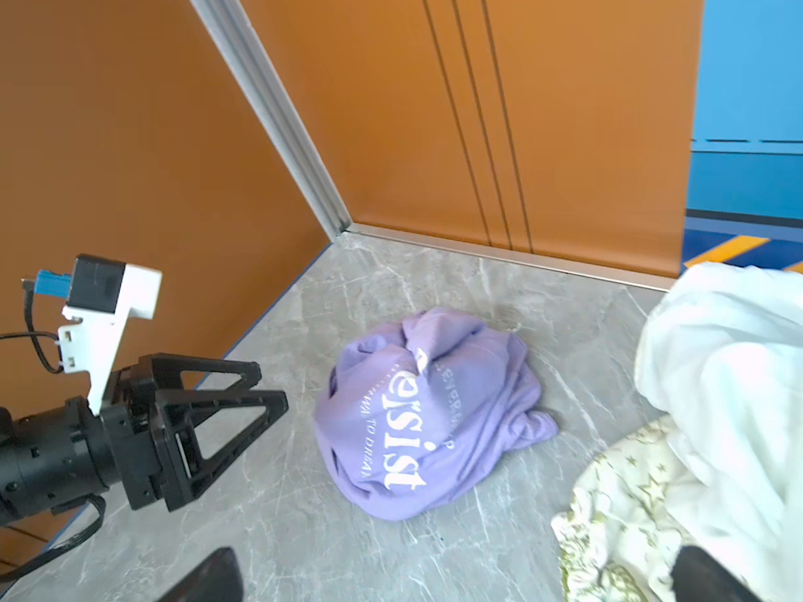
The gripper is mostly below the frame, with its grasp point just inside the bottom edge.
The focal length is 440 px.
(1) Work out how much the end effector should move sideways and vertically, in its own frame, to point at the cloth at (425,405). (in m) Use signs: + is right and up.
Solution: (-0.02, -0.14)
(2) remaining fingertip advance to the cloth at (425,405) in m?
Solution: 0.24
